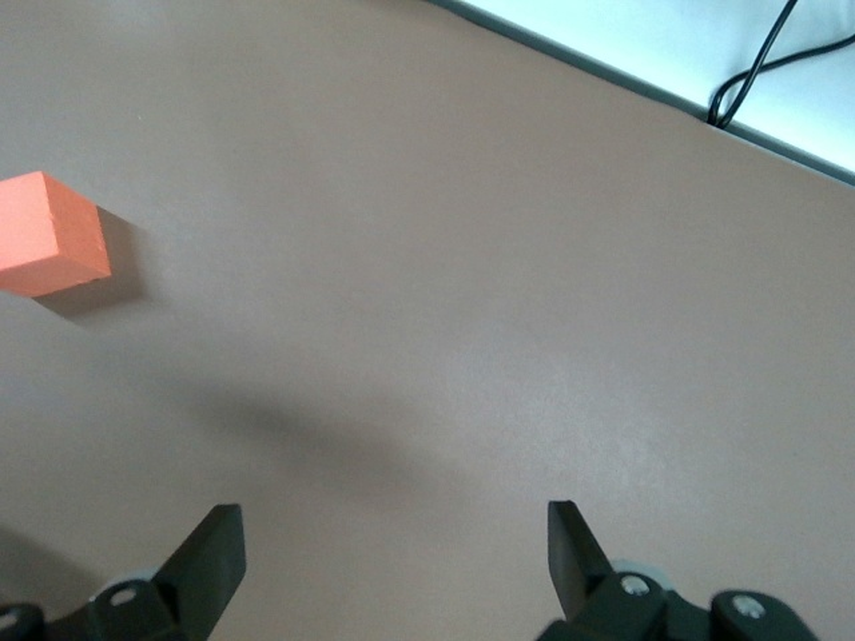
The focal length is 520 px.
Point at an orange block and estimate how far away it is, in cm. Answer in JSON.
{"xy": [51, 239], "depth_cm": 33.2}
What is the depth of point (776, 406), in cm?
37.9
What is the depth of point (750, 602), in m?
0.095
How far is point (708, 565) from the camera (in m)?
0.361
